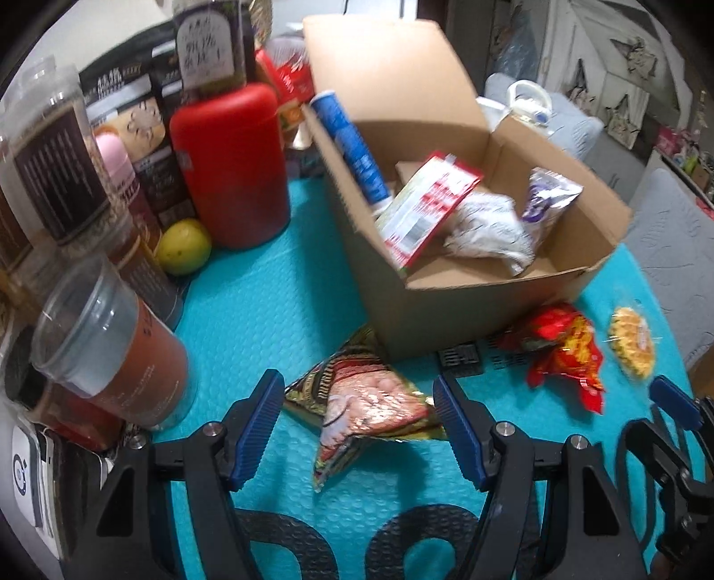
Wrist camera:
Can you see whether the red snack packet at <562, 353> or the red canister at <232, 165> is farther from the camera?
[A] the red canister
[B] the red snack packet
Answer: [A] the red canister
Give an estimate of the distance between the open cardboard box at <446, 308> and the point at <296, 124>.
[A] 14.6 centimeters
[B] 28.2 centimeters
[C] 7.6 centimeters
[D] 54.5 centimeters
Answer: [B] 28.2 centimeters
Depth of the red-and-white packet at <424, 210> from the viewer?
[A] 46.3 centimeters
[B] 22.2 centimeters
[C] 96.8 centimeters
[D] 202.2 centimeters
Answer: [B] 22.2 centimeters
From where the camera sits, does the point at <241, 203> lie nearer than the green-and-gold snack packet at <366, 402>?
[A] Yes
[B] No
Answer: [B] No
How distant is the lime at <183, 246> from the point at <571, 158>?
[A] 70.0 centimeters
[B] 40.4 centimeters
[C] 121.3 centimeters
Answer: [B] 40.4 centimeters
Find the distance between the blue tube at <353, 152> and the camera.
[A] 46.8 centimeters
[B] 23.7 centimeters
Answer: [B] 23.7 centimeters
